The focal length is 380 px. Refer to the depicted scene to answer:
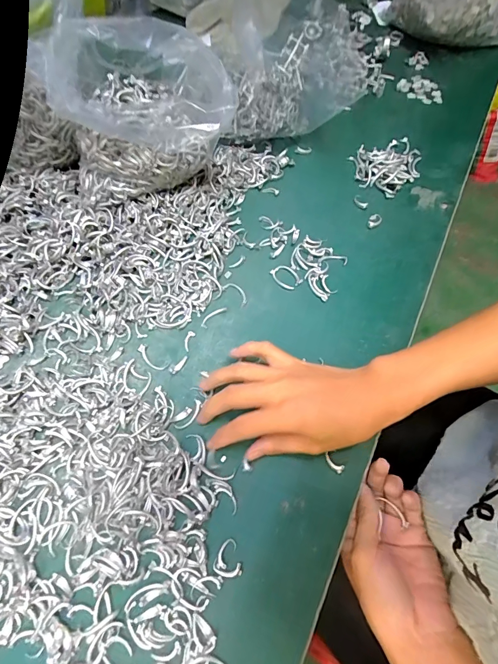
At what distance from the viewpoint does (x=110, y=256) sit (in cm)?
38.6

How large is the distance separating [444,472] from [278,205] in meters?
0.317

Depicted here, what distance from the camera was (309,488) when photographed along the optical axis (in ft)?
0.975

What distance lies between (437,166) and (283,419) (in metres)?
0.388

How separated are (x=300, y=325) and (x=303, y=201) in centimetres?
16.1

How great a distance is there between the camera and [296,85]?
46.5cm

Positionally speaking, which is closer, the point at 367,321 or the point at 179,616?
the point at 179,616

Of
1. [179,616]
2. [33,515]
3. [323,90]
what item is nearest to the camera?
[179,616]

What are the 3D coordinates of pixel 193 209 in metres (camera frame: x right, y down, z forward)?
(-0.061, -0.135, 0.421)

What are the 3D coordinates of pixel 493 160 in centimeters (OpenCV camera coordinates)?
(96.9, -68.2, 151.6)

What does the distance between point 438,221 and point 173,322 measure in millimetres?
313

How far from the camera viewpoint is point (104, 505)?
0.284 m

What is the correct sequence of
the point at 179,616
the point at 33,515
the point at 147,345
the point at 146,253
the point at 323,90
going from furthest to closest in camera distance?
1. the point at 323,90
2. the point at 146,253
3. the point at 147,345
4. the point at 33,515
5. the point at 179,616

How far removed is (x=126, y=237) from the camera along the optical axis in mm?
398

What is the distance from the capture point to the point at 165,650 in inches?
9.83

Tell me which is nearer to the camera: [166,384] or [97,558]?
[97,558]

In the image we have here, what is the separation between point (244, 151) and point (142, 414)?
13.34 inches

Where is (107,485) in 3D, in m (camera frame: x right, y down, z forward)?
(-0.108, 0.116, 0.291)

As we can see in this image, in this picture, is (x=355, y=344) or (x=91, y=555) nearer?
(x=91, y=555)

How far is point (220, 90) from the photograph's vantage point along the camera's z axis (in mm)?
352

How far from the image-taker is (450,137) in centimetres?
49.2

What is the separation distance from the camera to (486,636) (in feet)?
0.707

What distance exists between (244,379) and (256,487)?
0.274 feet
